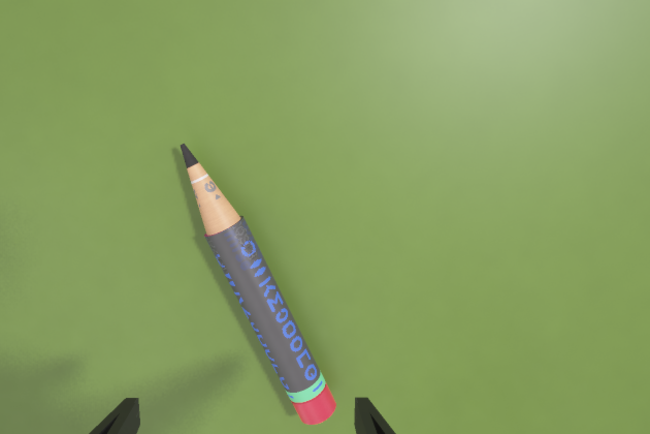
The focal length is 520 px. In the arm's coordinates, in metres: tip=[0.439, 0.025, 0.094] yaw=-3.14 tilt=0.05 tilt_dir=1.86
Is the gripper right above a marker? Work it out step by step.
Marker: pixel (260, 298)
Where the gripper would land: (253, 319)
Offset right in the image ≈ 0.003 m
Offset up in the image ≈ 0.010 m
Image right, in the arm's axes = (cos(yaw), sin(yaw)) = (cos(-3.14), sin(-3.14)) = (-1.000, -0.002)
Image up, in the arm's axes = (-sin(yaw), cos(yaw)) = (0.002, -1.000)
Move = offset right · image right + offset up · image up = 0.003 · (-1.000, -0.002) + 0.010 · (0.002, -1.000) = (-0.003, -0.010) m
Target = tip + move = (0.439, 0.025) + (-0.003, -0.010) = (0.436, 0.015) m
Length of the move = √((-0.003)² + (-0.010)²) = 0.010 m
Lined up (within 0.02 m)? 0.010 < 0.02, so yes
